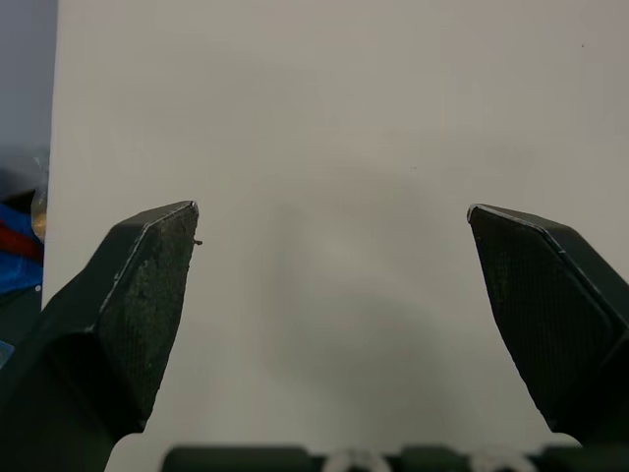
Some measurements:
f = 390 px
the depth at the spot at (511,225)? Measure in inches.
Approx. 3.1 in.
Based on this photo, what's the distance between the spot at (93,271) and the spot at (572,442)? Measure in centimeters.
Approx. 10.1 cm.
